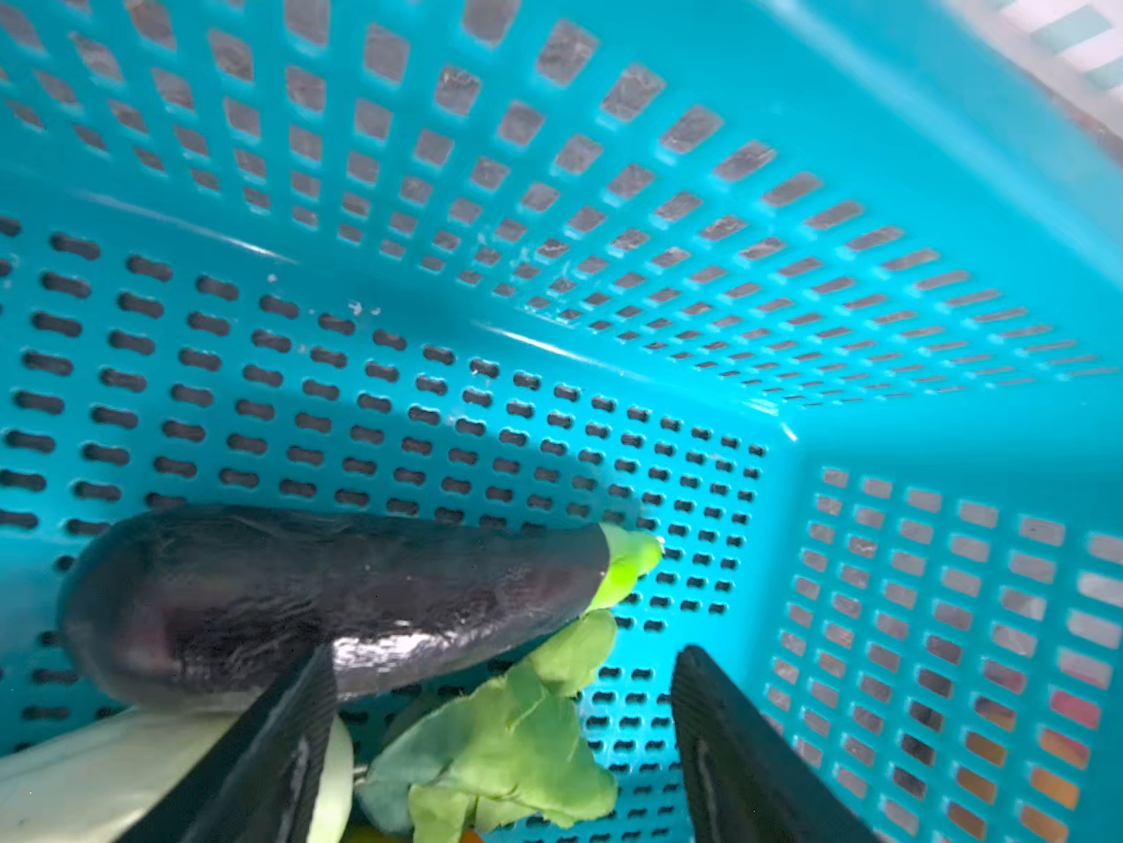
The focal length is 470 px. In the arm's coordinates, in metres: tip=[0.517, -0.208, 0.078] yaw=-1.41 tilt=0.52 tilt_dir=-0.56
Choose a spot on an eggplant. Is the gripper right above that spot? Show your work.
Eggplant: pixel (203, 595)
Going straight down, the gripper lands at: (460, 618)
Error right in the image: about -0.054 m
Error up in the image: about 0.016 m
Image right, in the arm's axes = (cos(yaw), sin(yaw)) = (cos(-1.41), sin(-1.41)) = (0.160, -0.987)
Image up, in the arm's axes = (-sin(yaw), cos(yaw)) = (0.987, 0.160)
Move = error right * image right + error up * image up = -0.054 * (0.160, -0.987) + 0.016 * (0.987, 0.160) = (0.007, 0.056) m
Goal = tip + move = (0.517, -0.208) + (0.007, 0.056) = (0.524, -0.152) m
Length of the move = sqrt(0.007^2 + 0.056^2) = 0.056 m
Lined up (within 0.02 m)? 0.056 >= 0.02, so no
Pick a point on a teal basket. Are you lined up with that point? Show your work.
Teal basket: pixel (713, 273)
Going straight down, the gripper lands at: (460, 618)
Error right in the image: about 0.053 m
Error up in the image: about 0.077 m
Image right, in the arm's axes = (cos(yaw), sin(yaw)) = (cos(-1.41), sin(-1.41)) = (0.160, -0.987)
Image up, in the arm's axes = (-sin(yaw), cos(yaw)) = (0.987, 0.160)
Move = error right * image right + error up * image up = 0.053 * (0.160, -0.987) + 0.077 * (0.987, 0.160) = (0.084, -0.040) m
Goal = tip + move = (0.517, -0.208) + (0.084, -0.040) = (0.601, -0.248) m
Length of the move = sqrt(0.084^2 + (-0.040)^2) = 0.093 m
Lined up (within 0.02 m)? 0.093 >= 0.02, so no
